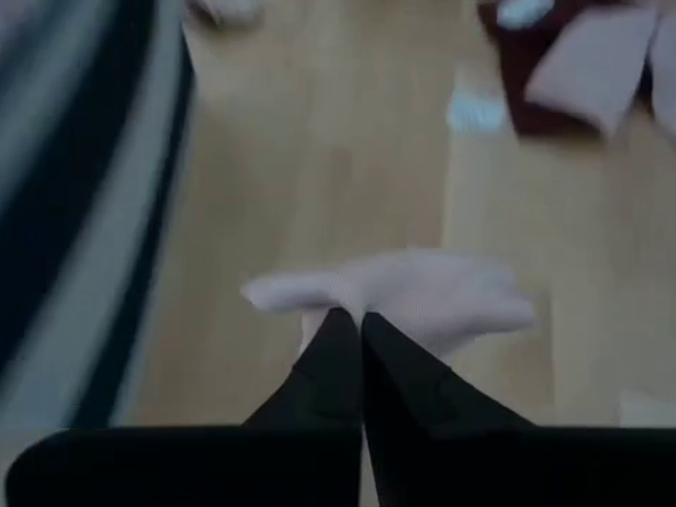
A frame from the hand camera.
Of the two, point <192, 28> and point <500, 197>, which one is farther back?
Point <192, 28>
Guess how far point <133, 283> is from the lens.
31.3cm
Can you tell me whether point <548, 276> or point <282, 165> is closer to the camera?
Point <548, 276>
Depth of point <272, 349> from the viewer?
34.5cm
